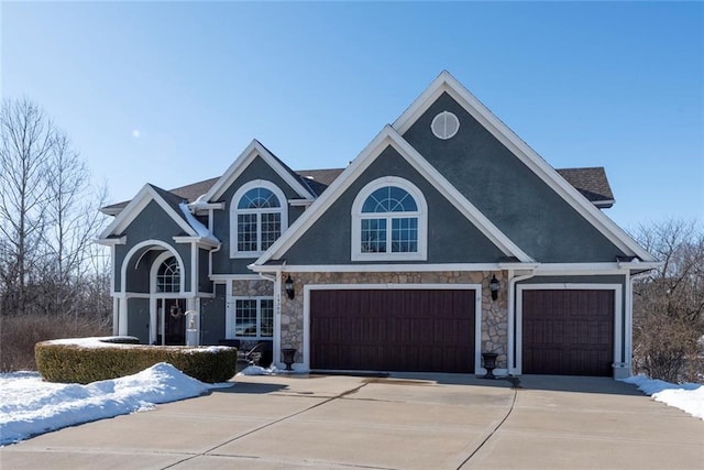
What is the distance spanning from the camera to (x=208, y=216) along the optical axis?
763 inches

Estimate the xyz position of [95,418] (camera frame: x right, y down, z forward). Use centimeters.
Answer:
(-390, 279, 884)

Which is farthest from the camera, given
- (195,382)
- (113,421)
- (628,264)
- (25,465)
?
(628,264)

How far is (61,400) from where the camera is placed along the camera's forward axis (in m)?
9.35

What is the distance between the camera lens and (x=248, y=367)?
627 inches

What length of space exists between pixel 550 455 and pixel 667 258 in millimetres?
29565

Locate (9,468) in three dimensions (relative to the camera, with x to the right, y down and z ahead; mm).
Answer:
(-3697, 2516, 6285)

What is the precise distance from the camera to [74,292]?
96.7 feet

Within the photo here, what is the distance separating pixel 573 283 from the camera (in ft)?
49.4

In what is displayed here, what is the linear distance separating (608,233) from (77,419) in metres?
12.6

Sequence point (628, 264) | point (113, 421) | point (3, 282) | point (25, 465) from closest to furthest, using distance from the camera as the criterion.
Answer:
1. point (25, 465)
2. point (113, 421)
3. point (628, 264)
4. point (3, 282)

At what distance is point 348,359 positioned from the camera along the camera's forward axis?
15.6 meters

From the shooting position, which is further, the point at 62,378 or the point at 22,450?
the point at 62,378

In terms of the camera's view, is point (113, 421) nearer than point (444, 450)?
No

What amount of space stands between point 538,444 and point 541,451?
0.40 meters

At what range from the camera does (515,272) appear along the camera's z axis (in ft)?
48.0

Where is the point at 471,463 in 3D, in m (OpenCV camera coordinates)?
(1.33, 2.56, 6.52)

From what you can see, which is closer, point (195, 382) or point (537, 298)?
point (195, 382)

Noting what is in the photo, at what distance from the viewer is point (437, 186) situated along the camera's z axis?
48.5 feet

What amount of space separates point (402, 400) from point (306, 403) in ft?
6.01

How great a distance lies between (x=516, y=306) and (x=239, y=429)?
30.2 ft

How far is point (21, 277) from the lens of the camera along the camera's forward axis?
1017 inches

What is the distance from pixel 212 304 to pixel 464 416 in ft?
38.1
